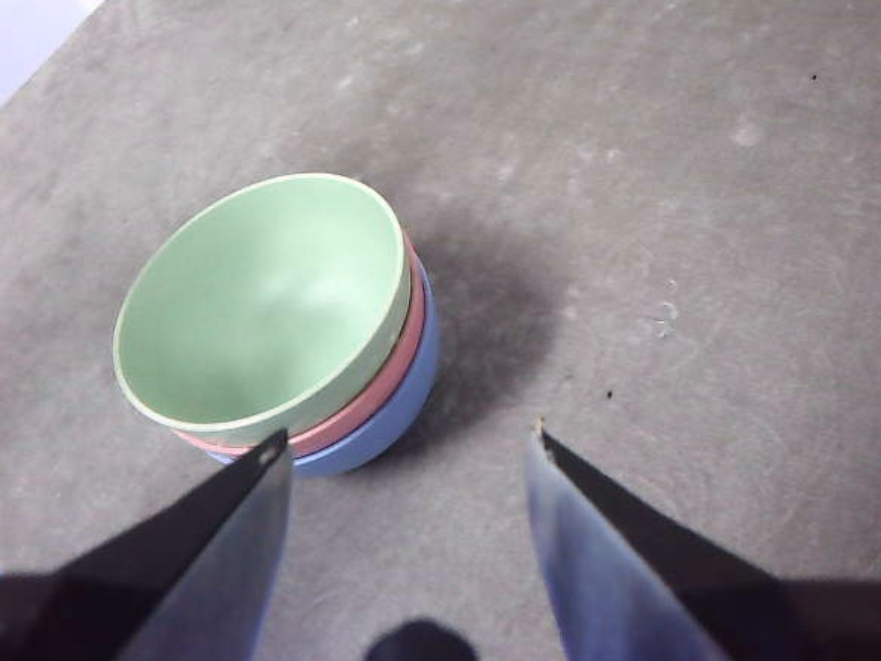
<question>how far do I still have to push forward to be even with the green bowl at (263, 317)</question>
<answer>Roughly 265 mm ahead of the tips.</answer>
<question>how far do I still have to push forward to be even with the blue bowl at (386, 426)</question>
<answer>Roughly 170 mm ahead of the tips.</answer>
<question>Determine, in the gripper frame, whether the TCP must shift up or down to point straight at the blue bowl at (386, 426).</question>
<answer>For pointing at the blue bowl at (386, 426), the required vertical shift in the end effector's frame is down.</answer>
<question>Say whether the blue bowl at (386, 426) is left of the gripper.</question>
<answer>Yes.</answer>
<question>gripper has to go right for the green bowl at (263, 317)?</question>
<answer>No.</answer>
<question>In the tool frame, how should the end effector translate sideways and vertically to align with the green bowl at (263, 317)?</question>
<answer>Move the gripper 88 mm left and 77 mm down.</answer>
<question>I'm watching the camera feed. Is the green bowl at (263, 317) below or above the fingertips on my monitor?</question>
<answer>In the camera image, the green bowl at (263, 317) is above the fingertips.</answer>
